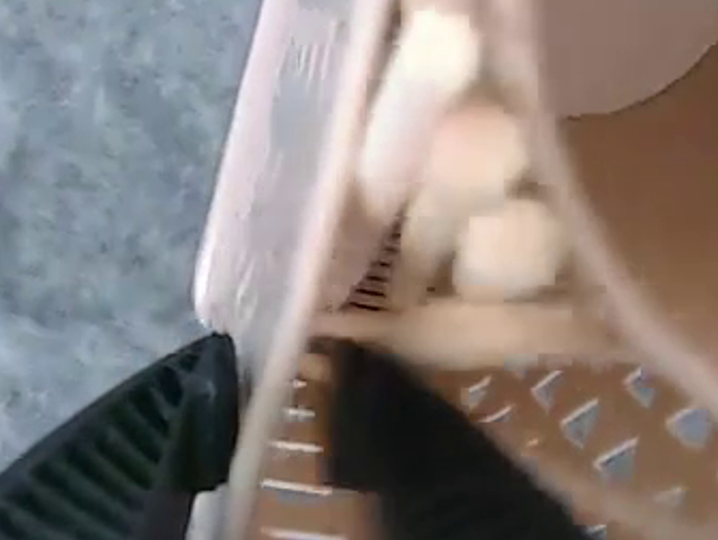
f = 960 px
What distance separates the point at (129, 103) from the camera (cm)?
That's 23.2 cm.
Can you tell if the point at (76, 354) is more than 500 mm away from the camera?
No.
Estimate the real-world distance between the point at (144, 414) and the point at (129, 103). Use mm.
My estimate is 135 mm.
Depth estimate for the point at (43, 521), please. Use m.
Estimated at 0.094 m.
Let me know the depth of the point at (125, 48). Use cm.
It's 22.8 cm away.
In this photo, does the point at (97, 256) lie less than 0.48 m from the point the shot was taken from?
Yes.
